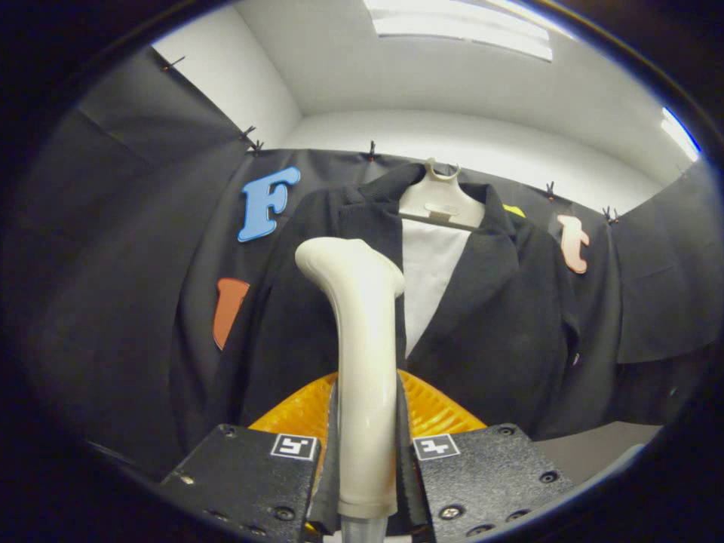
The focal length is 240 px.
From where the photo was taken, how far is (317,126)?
1867 millimetres

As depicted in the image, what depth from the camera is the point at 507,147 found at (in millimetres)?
1325

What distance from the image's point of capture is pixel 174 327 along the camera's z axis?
637mm

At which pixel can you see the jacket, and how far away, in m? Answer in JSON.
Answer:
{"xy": [486, 324], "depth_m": 0.212}

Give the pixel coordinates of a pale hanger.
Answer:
[441,204]

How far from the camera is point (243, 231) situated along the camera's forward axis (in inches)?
32.91

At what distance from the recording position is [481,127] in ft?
4.760

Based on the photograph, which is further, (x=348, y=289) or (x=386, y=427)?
(x=348, y=289)

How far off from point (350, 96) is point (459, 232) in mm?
2300

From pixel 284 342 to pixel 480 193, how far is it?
1.150ft

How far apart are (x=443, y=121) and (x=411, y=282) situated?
205.2 centimetres

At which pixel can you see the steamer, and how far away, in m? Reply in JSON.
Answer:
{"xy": [359, 354], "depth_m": 0.117}

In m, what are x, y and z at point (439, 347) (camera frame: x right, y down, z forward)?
(0.070, 0.079, 0.203)

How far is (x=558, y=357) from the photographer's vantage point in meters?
0.189

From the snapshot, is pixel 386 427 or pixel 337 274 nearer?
pixel 386 427

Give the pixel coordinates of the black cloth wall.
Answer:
(131,249)

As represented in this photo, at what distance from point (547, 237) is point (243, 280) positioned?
85.3cm

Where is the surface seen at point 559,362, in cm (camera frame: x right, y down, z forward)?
(22.3, 11.8, 18.6)

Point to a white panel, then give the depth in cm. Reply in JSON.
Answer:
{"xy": [431, 271], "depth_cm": 25.2}

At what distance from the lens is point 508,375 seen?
0.621ft

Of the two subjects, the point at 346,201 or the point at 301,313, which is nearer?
the point at 301,313

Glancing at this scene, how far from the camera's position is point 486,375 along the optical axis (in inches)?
7.57
